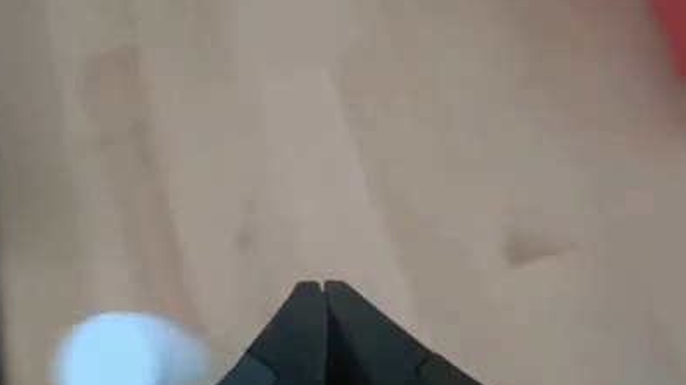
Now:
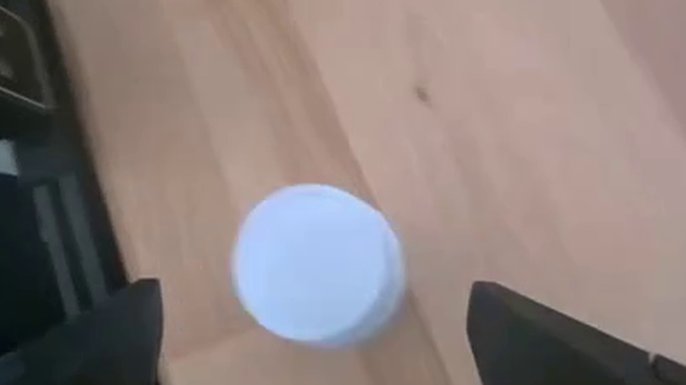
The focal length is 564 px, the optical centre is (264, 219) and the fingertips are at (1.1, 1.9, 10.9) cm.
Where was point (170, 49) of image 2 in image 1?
[67, 172]
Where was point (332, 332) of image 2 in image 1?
out of view
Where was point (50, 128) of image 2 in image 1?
out of view
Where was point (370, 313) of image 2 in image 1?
out of view
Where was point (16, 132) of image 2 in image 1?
out of view
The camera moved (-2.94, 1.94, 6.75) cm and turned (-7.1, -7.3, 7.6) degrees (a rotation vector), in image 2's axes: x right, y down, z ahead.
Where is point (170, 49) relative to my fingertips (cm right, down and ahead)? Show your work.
Same point in image 1: (67, 172)
Lens distortion: small
With the camera's turn undone = (67, 172) rotated by (7.1, 7.3, -7.6) degrees = (133, 125)
Parallax in y = 125 - 49 = 76 px
Pixels from centre = 125 - 219 = -94 px
Depth = (focal length * move down - pixels from centre * move ahead) / parallax = (564 * 1.94 - (-94) * 6.75) / 76 = (1094.16 - (-634.5)) / 76 = 1728.66 / 76 = 22.7 cm
Right of the camera = (x - centre x) * depth / focal length = (170 - 264) * 22.7 / 564 = -3.8 cm
Down from the camera = (y - centre y) * depth / focal length = (49 - 219) * 22.7 / 564 = -6.8 cm
Offset = (right, down, depth) - fingertips = (-3.8, -6.8, 22.7) - (1.1, 1.9, 10.9) = (-4.9, -8.7, 11.8) cm
Is that point where the fingertips would close? no
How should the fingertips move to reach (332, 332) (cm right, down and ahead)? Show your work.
Same point in image 1: out of view, so can't triangulate
Depth by eye: about 11.6 cm
Right of the camera = (x - centre x) * depth / focal length = (332 - 264) * 11.6 / 564 = 1.4 cm
Down from the camera = (y - centre y) * depth / focal length = (332 - 219) * 11.6 / 564 = 2.3 cm
Offset = (right, down, depth) - fingertips = (1.4, 2.3, 11.6) - (1.1, 1.9, 10.9) = (0.3, 0.4, 0.7) cm
Is that point where the fingertips would close? yes
